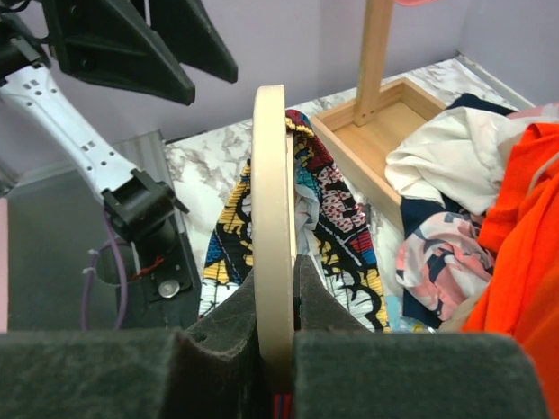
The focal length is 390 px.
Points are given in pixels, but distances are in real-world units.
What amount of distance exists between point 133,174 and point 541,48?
79.3cm

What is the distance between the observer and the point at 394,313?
0.53 metres

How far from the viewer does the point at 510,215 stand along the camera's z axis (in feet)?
1.65

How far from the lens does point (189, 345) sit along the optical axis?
0.126 ft

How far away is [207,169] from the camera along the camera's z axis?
0.75 meters

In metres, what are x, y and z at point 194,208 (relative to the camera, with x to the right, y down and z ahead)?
(-0.147, -0.002, 0.695)

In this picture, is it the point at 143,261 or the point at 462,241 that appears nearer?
the point at 462,241

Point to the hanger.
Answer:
(271, 192)

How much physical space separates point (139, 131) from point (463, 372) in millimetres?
857

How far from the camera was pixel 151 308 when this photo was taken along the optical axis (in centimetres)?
57.9

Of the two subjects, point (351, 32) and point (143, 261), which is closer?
point (143, 261)

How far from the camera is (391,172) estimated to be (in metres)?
0.66

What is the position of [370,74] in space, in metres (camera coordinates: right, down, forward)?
(0.163, -0.242, 0.690)

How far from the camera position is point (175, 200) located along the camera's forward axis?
58.3 centimetres

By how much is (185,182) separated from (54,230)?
234 millimetres

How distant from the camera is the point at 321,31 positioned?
2.586ft

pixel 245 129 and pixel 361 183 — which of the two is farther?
pixel 245 129

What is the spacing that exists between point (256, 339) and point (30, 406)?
0.04 meters
